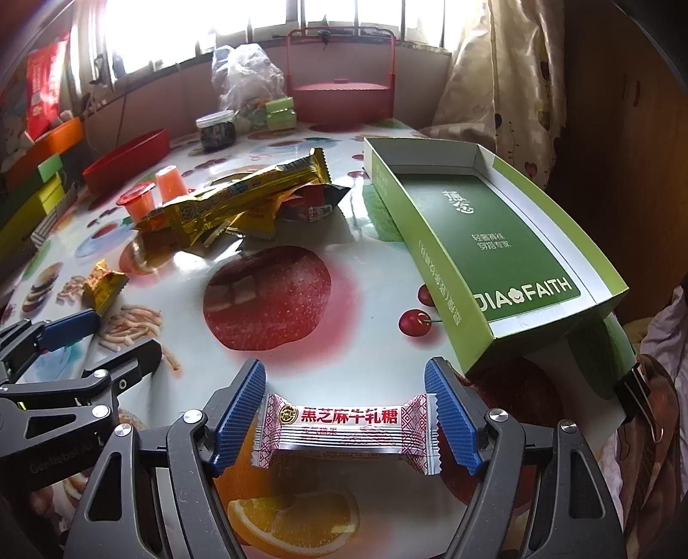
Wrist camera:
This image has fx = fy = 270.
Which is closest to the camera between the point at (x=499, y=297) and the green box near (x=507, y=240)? The point at (x=499, y=297) is closer to the camera.
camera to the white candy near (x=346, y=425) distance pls I'd say 89 mm.
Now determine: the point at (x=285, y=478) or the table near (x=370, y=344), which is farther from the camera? I'd go with the table near (x=370, y=344).
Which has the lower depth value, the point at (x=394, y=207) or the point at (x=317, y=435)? The point at (x=317, y=435) is the nearer one.
